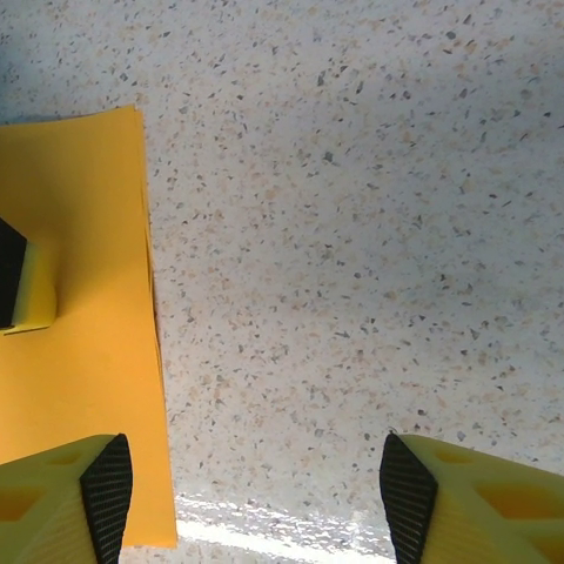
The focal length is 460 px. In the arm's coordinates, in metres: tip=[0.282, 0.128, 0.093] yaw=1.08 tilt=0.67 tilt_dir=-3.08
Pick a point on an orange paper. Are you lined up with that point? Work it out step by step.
Orange paper: pixel (65, 181)
Spot straight below the gripper: (342, 398)
Error right in the image ≈ -0.135 m
Error up in the image ≈ 0.101 m
Image right, in the arm's axes = (cos(yaw), sin(yaw)) = (cos(1.08), sin(1.08)) = (0.471, 0.882)
Image up, in the arm's axes = (-sin(yaw), cos(yaw)) = (-0.882, 0.471)
Move = error right × image right + error up × image up = -0.135 × (0.471, 0.882) + 0.101 × (-0.882, 0.471) = (-0.153, -0.071) m
Target = tip + move = (0.282, 0.128) + (-0.153, -0.071) = (0.129, 0.057) m
Length of the move = √((-0.153)² + (-0.071)²) = 0.169 m
Lined up (within 0.02 m)? 0.169 ≥ 0.02, so no
